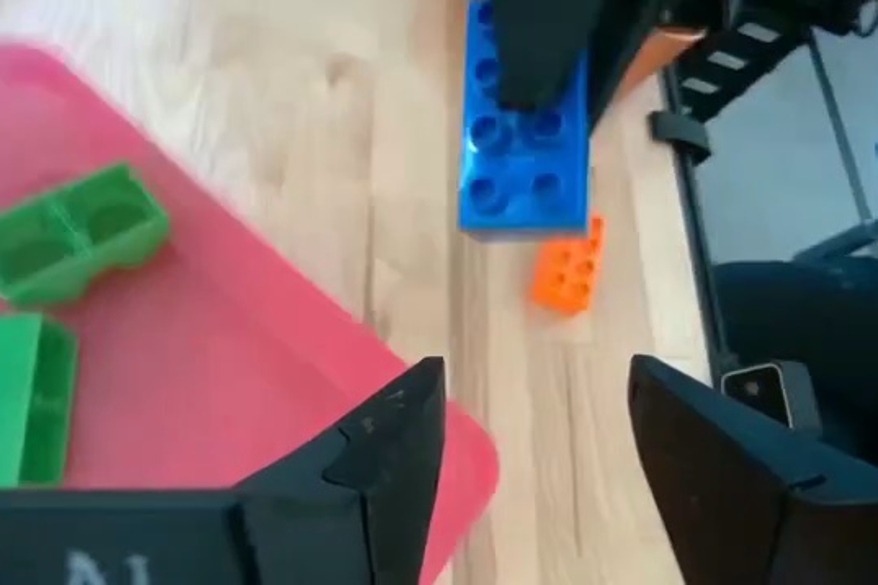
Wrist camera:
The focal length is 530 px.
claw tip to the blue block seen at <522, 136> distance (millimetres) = 61
